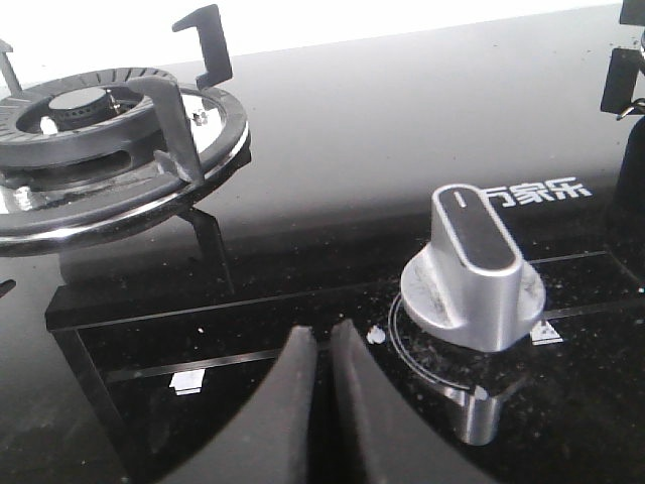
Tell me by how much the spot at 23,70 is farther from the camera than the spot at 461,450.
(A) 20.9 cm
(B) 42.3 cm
(B)
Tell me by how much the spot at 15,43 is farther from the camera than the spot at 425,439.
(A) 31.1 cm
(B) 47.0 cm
(B)
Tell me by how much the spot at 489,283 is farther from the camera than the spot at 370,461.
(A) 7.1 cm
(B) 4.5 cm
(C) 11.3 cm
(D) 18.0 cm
(A)
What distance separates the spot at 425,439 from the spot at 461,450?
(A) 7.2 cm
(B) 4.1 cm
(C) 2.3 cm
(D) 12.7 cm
(A)
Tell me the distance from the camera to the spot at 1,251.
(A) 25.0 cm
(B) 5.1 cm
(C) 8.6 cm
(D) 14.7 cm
(A)
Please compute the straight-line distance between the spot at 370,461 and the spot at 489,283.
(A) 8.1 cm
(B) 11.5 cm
(A)
